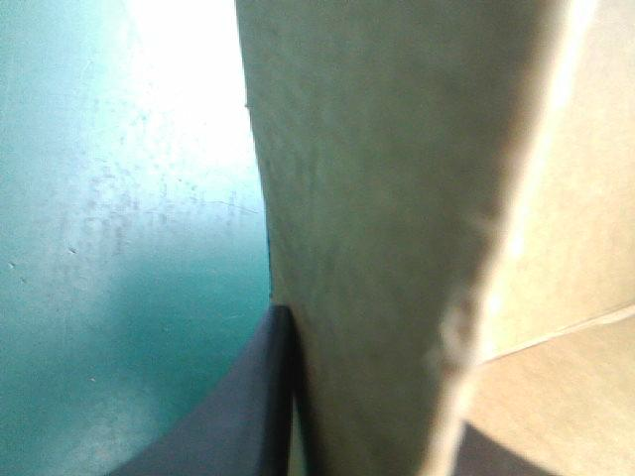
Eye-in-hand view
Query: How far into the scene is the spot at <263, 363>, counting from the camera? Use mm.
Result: about 88 millimetres
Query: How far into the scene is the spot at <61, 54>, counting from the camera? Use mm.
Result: about 314 millimetres
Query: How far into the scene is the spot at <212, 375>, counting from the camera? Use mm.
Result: about 308 millimetres
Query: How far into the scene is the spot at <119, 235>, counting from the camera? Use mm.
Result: about 304 millimetres
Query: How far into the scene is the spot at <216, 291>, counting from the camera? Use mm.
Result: about 322 millimetres
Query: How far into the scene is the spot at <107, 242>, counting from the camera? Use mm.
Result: about 300 millimetres
